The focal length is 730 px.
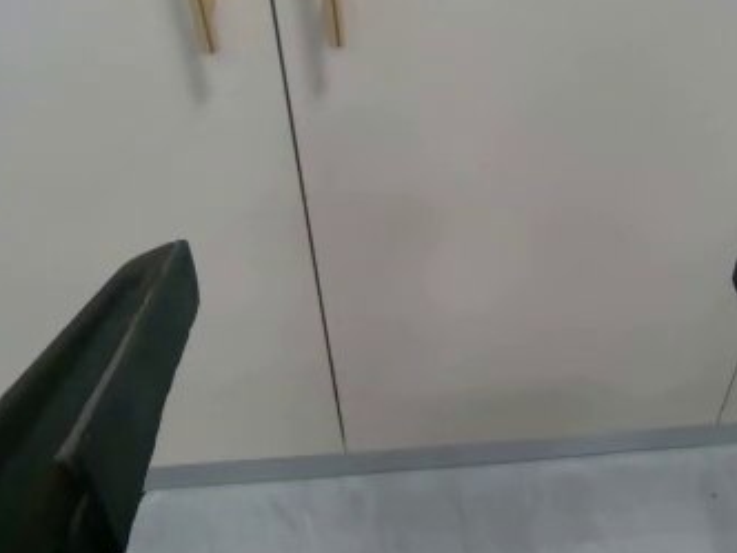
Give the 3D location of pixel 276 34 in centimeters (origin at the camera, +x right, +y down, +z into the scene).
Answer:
(-6.0, -15.8, 48.3)

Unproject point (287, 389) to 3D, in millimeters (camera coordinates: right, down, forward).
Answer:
(-78, 110, 706)

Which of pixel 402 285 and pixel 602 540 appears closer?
pixel 402 285

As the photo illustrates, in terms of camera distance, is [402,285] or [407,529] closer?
[402,285]

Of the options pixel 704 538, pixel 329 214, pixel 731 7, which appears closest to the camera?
pixel 731 7

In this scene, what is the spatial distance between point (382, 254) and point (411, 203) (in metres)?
0.055

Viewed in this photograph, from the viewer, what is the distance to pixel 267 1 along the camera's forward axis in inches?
18.38

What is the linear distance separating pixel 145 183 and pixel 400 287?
220mm

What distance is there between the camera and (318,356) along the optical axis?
0.677 m

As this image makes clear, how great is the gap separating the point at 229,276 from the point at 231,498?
1.226 ft

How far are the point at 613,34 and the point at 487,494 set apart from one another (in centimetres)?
55.5

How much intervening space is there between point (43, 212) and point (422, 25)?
31.9 cm

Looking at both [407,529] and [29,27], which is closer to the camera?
[29,27]

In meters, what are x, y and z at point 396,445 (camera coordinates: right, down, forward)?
(0.030, 0.179, 0.765)

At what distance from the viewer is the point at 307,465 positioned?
0.876m

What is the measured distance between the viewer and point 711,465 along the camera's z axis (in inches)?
33.19

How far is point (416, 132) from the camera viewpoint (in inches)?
20.87

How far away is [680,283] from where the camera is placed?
24.66 inches

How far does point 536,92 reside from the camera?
1.677 feet

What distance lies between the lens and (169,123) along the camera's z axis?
52.1 cm

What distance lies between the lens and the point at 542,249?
602mm

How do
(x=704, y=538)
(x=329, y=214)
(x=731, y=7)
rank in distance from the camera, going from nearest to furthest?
(x=731, y=7)
(x=329, y=214)
(x=704, y=538)

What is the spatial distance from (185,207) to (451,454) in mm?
464
